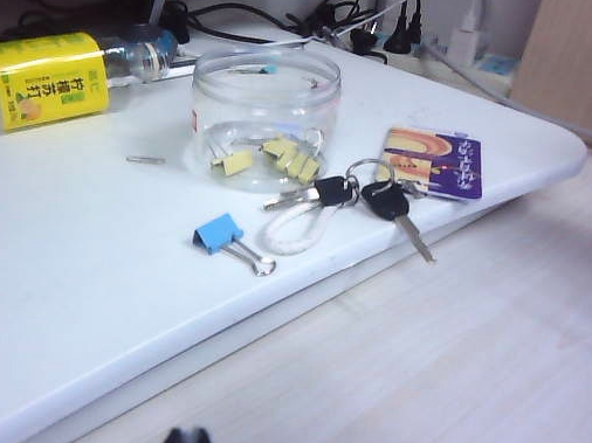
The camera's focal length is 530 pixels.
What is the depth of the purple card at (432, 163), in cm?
36.6
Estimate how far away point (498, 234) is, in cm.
42.6
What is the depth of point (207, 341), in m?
0.269
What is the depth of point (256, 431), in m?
0.270
